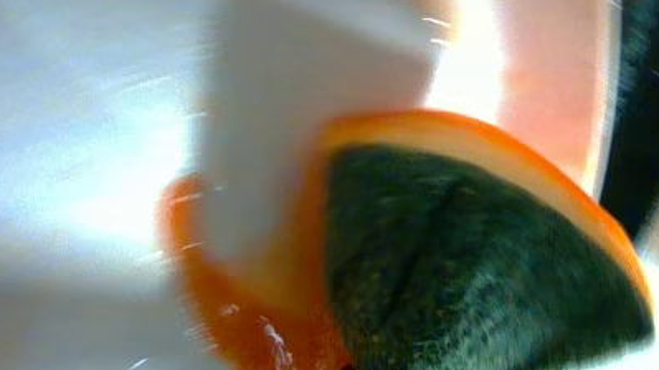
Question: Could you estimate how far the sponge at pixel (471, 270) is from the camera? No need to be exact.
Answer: roughly 0.07m

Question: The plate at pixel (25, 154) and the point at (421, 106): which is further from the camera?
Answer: the point at (421, 106)

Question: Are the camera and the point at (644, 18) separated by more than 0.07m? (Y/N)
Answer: Y

